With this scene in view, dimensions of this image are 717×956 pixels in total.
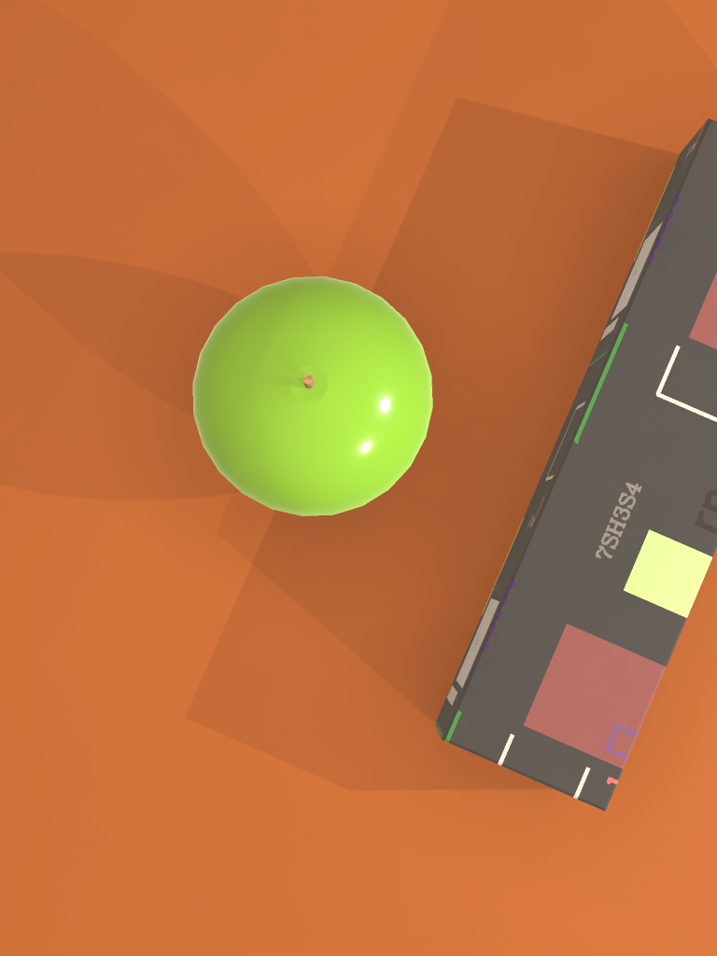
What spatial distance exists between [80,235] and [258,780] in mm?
175

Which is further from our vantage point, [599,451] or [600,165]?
[600,165]

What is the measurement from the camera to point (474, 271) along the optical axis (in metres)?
0.42

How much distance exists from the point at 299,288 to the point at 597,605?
4.70 inches

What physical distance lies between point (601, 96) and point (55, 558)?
0.720ft

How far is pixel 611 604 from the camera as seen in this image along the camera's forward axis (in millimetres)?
383

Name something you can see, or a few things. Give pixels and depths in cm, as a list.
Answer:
- box (610, 524): 38.4 cm

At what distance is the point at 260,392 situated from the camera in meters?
0.36

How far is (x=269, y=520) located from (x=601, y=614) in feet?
0.34

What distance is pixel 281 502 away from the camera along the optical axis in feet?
1.24

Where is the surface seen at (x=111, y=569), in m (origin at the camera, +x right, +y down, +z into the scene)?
(-0.075, 0.028, 0.419)

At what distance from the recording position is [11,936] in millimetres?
414

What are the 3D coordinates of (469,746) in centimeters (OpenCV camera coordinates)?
(3.0, 7.4, 38.1)

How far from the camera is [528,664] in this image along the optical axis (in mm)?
382

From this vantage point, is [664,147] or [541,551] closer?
[541,551]

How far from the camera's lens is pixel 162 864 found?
41.5 centimetres

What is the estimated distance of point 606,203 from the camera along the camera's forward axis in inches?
16.73
